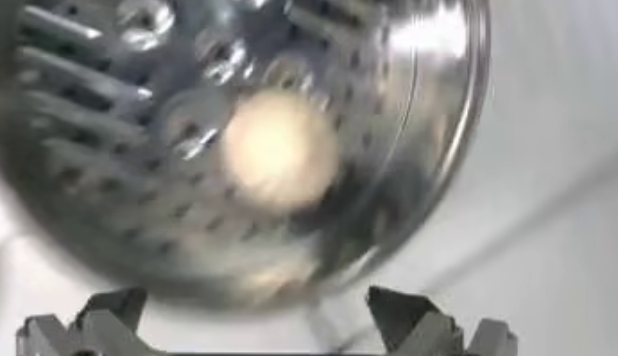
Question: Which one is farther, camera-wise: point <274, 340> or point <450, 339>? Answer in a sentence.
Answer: Checking point <274, 340> against point <450, 339>, the farther from the camera turns out to be point <274, 340>.

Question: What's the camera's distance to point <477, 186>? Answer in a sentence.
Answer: Measured from the camera, point <477, 186> is 65.6 cm away.

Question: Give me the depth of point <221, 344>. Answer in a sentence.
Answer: The photo places point <221, 344> at a depth of 56.1 cm.

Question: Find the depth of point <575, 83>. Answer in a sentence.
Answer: Measured from the camera, point <575, 83> is 69.8 cm away.

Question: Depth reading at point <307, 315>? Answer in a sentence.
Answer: The camera sees point <307, 315> at a depth of 59.7 cm.

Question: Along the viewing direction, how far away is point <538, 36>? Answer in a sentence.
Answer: Seen from the camera, point <538, 36> lies at a depth of 67.3 cm.

